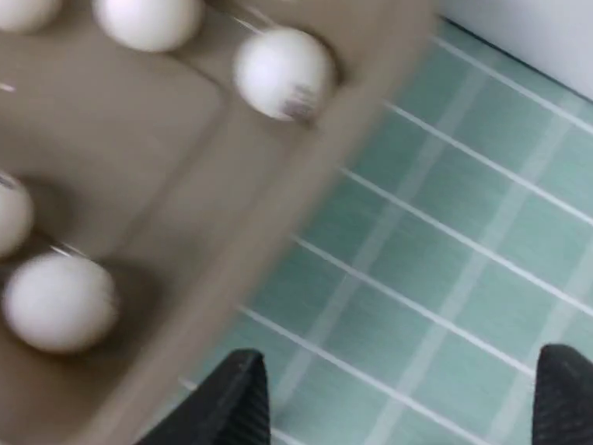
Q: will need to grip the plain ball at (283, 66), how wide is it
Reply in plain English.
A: The width of the plain ball at (283, 66) is 43 mm.
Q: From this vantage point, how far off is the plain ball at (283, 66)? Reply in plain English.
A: From the viewpoint of this photo, the plain ball at (283, 66) is 289 mm away.
